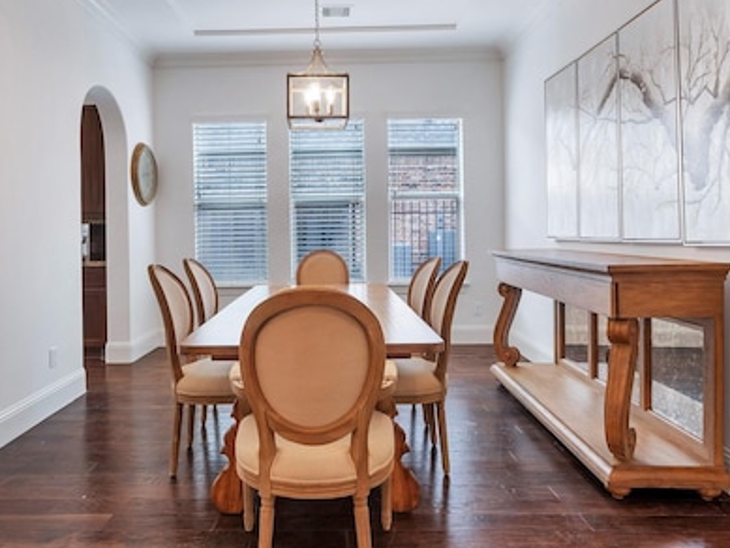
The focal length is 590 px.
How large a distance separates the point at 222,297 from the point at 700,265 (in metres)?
4.20

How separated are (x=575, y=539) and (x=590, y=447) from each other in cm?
59

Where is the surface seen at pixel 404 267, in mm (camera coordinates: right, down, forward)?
(365, -77, 5760)

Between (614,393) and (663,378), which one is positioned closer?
(614,393)

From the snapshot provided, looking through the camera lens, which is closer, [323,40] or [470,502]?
[470,502]

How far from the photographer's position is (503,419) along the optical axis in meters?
3.60

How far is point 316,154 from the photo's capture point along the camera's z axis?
18.5ft

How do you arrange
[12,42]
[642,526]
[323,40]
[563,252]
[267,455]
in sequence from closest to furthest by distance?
[267,455], [642,526], [12,42], [563,252], [323,40]

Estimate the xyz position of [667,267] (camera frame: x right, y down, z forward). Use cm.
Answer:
(117, -4, 242)

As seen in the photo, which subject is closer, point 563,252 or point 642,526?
point 642,526

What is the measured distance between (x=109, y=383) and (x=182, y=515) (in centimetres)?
227

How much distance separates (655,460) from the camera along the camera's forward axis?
261cm

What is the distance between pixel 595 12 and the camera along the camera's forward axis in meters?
3.65

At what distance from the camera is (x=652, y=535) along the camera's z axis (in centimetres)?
234

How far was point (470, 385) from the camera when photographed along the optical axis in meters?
4.31

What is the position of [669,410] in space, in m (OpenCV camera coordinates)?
(1.43, 0.63, 3.00)

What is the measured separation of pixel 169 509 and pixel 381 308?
4.25 ft

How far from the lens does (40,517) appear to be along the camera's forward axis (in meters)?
2.32

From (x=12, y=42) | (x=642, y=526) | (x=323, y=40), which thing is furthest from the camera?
(x=323, y=40)

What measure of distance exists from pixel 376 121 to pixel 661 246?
3.20 meters

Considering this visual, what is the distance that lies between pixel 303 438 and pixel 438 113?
175 inches

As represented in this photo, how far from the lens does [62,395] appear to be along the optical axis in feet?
12.2

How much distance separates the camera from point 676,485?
8.35ft
